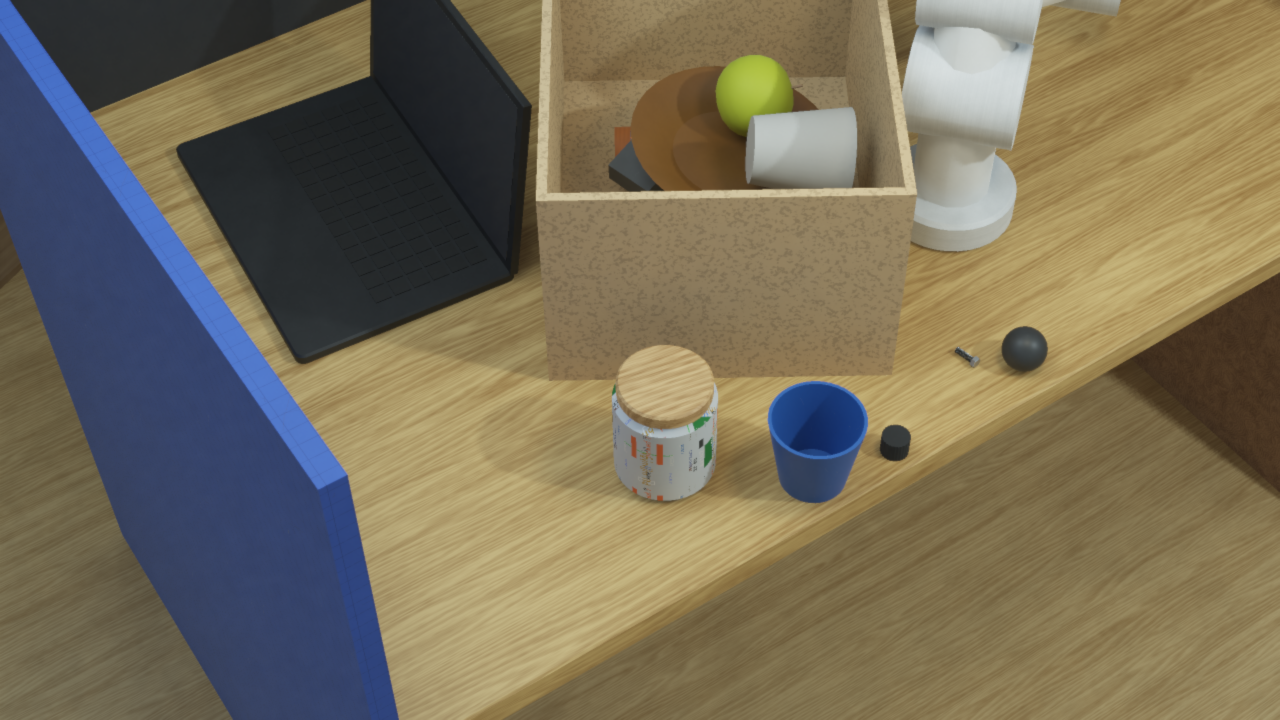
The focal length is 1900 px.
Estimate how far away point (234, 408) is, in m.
1.262
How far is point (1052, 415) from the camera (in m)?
2.474
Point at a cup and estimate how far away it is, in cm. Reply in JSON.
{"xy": [816, 432], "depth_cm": 159.0}
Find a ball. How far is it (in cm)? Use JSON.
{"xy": [1024, 348], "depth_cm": 163.2}
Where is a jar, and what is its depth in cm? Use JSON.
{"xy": [664, 422], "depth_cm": 149.4}
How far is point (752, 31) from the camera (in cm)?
186.7
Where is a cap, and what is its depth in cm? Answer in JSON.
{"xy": [895, 442], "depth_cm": 158.7}
